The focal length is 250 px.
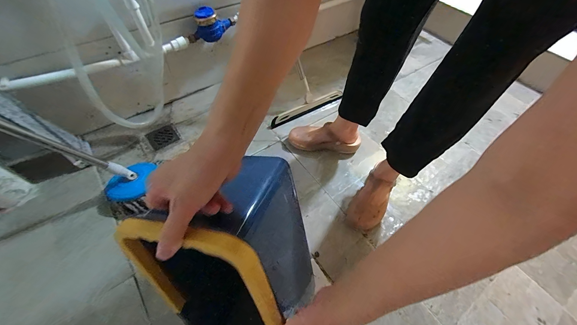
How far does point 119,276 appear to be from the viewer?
0.662 meters

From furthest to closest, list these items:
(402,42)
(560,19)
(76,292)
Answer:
(76,292)
(402,42)
(560,19)

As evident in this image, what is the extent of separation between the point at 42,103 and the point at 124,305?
0.616m

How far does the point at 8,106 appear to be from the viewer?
63.2 centimetres

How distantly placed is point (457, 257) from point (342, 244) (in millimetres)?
545

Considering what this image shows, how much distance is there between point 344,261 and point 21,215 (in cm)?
95.6

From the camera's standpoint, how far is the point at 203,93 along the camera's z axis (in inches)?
42.16

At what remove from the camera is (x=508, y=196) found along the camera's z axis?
180 millimetres

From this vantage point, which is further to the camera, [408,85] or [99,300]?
[408,85]

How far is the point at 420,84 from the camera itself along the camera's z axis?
45.93 inches

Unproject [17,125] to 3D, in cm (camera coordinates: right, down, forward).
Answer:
(-69.7, -9.4, 64.9)

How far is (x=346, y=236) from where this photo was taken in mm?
739

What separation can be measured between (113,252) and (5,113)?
43.3 centimetres

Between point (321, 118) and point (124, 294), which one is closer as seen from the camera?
point (124, 294)

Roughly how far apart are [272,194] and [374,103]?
19.22 inches

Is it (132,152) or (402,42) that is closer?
(402,42)

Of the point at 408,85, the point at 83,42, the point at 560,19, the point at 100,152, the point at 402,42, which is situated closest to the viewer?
the point at 560,19

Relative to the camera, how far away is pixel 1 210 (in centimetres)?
73.6

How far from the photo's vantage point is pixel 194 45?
0.903m

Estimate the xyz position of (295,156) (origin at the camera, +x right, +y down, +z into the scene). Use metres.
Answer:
(0.025, -0.021, 0.894)

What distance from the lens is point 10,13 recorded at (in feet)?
2.052

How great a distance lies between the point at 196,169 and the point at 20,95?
0.787 metres

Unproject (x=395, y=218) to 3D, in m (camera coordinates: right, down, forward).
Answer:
(0.341, 0.176, 0.783)
